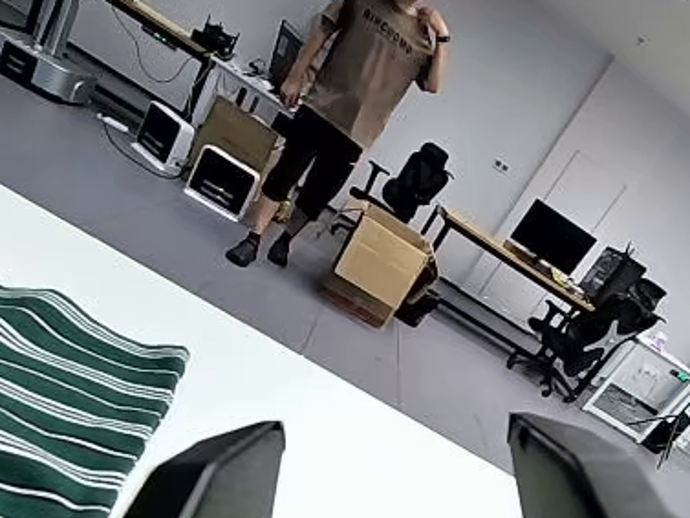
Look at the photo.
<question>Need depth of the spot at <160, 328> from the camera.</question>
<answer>around 0.41 metres</answer>
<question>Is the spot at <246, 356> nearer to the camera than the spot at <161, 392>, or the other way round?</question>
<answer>the spot at <161, 392></answer>
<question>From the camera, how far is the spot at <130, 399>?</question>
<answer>around 0.31 metres</answer>
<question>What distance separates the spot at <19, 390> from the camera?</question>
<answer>around 0.28 metres</answer>
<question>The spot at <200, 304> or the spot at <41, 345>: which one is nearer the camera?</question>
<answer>the spot at <41, 345></answer>
